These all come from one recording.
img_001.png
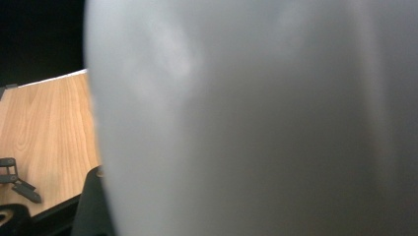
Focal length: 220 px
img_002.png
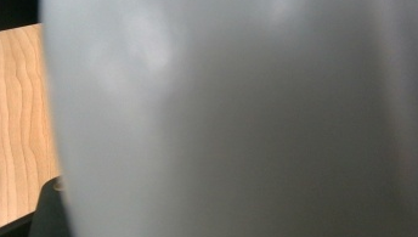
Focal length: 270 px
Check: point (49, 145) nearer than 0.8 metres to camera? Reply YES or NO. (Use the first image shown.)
YES

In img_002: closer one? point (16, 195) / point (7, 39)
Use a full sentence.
In the comparison between point (16, 195) and point (7, 39), the closer to the camera is point (16, 195).

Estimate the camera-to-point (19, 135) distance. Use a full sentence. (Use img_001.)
The distance between the lens and point (19, 135) is 0.377 metres.

